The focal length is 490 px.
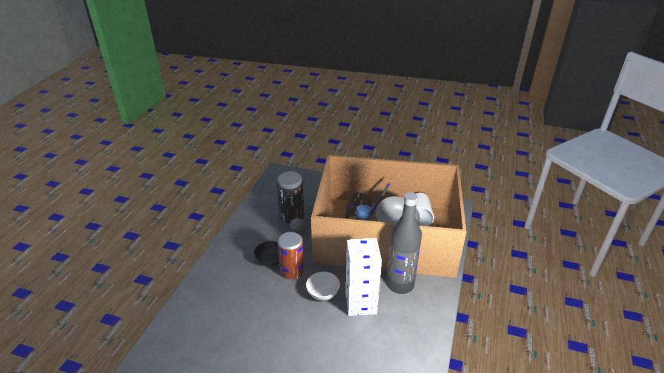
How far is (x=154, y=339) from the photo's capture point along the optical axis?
1.194 m

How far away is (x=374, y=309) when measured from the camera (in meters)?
1.240

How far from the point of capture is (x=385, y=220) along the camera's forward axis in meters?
1.418

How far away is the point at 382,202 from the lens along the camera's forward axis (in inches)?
55.67

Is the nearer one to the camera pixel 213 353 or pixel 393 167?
pixel 213 353

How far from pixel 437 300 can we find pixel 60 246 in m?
1.971

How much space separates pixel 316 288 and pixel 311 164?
1.713m

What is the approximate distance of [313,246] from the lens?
53.33 inches

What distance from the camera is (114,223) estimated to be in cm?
255.6

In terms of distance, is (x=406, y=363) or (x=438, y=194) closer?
(x=406, y=363)

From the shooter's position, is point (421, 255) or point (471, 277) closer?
point (421, 255)

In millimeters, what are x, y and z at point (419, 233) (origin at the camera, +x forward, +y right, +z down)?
(1204, 215, 115)

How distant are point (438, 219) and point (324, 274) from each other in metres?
0.436

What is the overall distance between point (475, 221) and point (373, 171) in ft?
4.014

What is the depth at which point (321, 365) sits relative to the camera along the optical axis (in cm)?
113.7

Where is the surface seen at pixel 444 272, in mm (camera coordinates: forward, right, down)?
(1345, 307, 236)

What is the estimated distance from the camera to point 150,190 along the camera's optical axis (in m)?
2.776

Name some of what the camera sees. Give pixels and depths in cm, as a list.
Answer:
- jar (290, 196): 145.7 cm
- bottle (404, 249): 120.5 cm
- ball (297, 225): 147.0 cm
- bowl (322, 286): 132.2 cm
